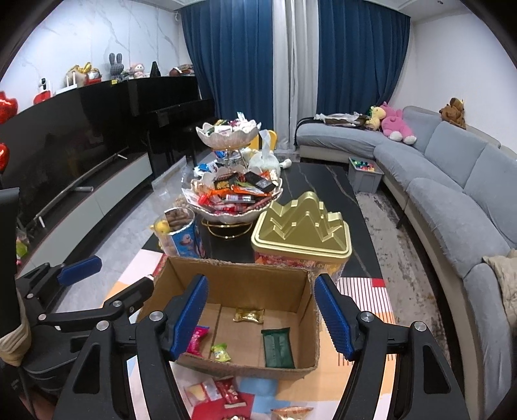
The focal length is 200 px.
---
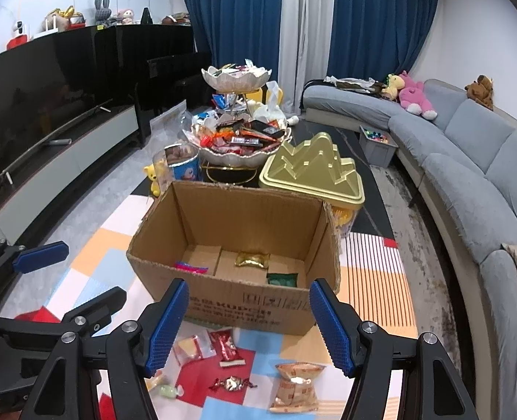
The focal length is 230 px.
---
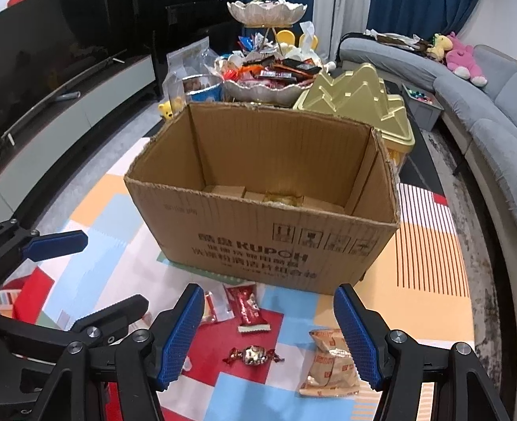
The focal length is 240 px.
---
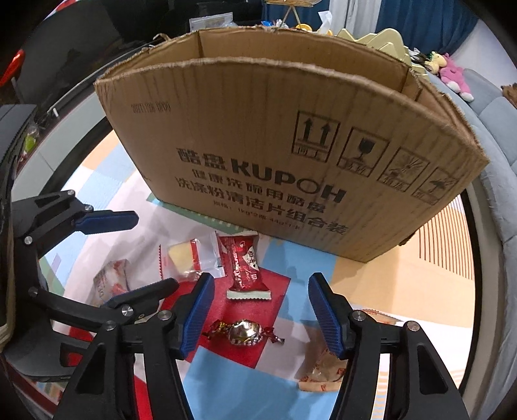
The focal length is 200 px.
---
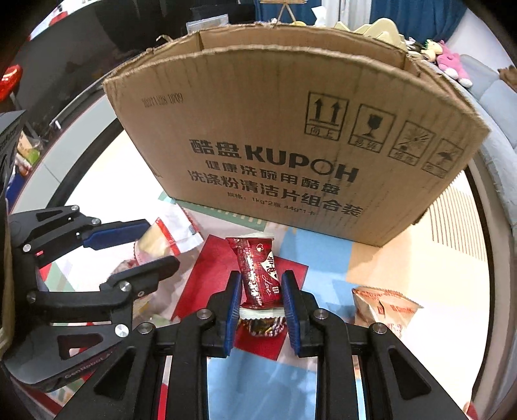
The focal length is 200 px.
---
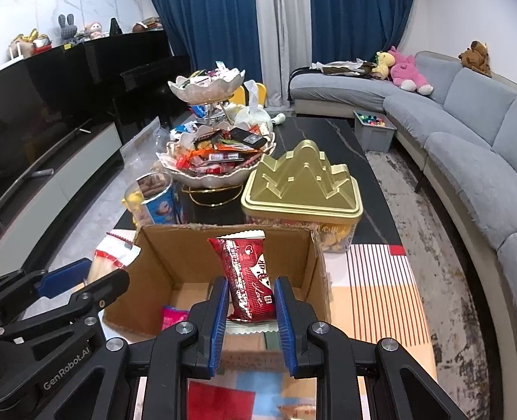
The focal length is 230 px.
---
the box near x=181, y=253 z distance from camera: 0.324 m
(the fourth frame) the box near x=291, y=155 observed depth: 0.089 m
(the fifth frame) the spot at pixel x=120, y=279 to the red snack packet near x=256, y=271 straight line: 0.084 m
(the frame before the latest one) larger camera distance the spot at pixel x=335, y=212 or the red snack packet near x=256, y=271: The spot at pixel x=335, y=212
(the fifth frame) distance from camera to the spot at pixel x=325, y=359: 0.052 m
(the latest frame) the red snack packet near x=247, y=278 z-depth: 0.119 m
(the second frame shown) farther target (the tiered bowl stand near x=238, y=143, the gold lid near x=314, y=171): The tiered bowl stand
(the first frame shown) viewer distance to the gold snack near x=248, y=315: 0.357 m
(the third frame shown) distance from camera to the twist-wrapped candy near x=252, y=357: 0.216 m
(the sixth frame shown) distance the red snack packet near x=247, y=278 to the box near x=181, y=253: 0.232 m
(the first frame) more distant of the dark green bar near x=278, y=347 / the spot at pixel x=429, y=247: The spot at pixel x=429, y=247
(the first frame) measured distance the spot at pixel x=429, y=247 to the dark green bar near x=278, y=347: 0.992 m
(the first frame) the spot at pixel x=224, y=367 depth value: 0.201 m
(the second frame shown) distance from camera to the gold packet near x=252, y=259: 0.391 m
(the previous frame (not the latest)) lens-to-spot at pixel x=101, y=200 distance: 0.226 m
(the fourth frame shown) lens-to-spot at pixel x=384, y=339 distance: 0.064 m
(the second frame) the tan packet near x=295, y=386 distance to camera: 0.210 m
